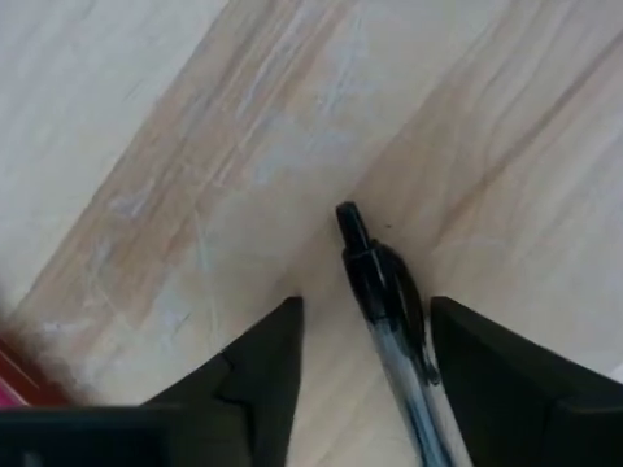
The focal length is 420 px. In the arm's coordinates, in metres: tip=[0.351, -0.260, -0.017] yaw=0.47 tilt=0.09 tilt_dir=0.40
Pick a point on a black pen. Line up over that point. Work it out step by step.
Black pen: pixel (386, 305)
Spot straight below the gripper: (363, 311)
Offset right in the image ≈ 0.003 m
Offset up in the image ≈ 0.010 m
Image right, in the arm's axes = (cos(yaw), sin(yaw)) = (cos(0.47), sin(0.47)) = (0.892, 0.453)
Image up, in the arm's axes = (-sin(yaw), cos(yaw)) = (-0.453, 0.892)
Move = offset right × image right + offset up × image up = 0.003 × (0.892, 0.453) + 0.010 × (-0.453, 0.892) = (-0.002, 0.010) m
Goal = tip + move = (0.351, -0.260) + (-0.002, 0.010) = (0.349, -0.250) m
Length of the move = √((-0.002)² + 0.010²) = 0.010 m
Lined up before moving (within 0.02 m)? 0.010 < 0.02, so yes
